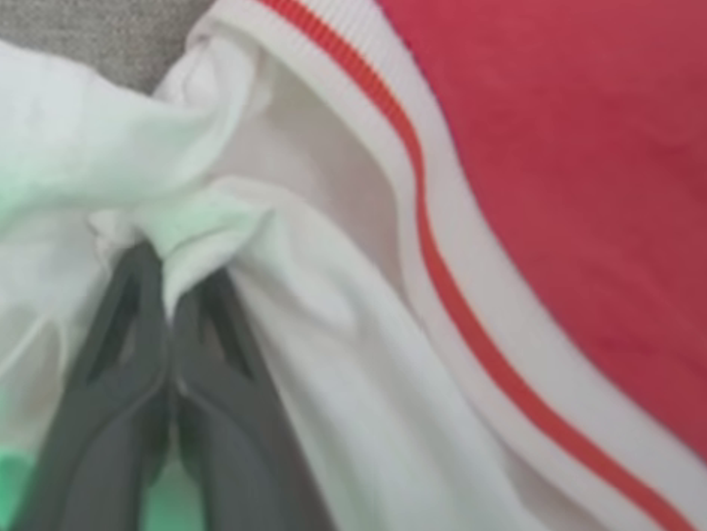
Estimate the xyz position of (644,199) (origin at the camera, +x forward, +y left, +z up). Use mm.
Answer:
(136, -47, 12)

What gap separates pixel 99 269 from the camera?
93 mm

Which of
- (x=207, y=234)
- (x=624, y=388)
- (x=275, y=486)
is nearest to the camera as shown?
(x=275, y=486)

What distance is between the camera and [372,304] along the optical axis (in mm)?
104

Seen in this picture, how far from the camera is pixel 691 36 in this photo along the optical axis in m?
0.145

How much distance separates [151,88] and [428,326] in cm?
5.1

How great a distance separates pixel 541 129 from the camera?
0.129 m

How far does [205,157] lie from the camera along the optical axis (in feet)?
0.327

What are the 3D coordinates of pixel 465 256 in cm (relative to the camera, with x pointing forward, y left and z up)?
(11.7, -1.6, 0.2)

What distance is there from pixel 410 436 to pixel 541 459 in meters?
0.022

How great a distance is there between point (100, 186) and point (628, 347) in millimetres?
84

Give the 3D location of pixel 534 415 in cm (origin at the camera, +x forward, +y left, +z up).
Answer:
(11.7, -2.4, -2.0)

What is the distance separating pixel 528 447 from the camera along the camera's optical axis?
0.114 m

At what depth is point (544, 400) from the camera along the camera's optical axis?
11.8cm

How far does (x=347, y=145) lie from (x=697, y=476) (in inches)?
2.73

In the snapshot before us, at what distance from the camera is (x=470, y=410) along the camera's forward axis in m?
0.106

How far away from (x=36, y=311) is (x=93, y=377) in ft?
0.064

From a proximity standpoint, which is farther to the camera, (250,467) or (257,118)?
(257,118)

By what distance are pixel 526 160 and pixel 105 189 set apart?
69 millimetres

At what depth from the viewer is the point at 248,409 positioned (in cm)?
7.4

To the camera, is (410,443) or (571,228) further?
(571,228)

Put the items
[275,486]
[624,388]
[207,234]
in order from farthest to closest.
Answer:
[624,388] → [207,234] → [275,486]

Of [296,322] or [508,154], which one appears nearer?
[296,322]
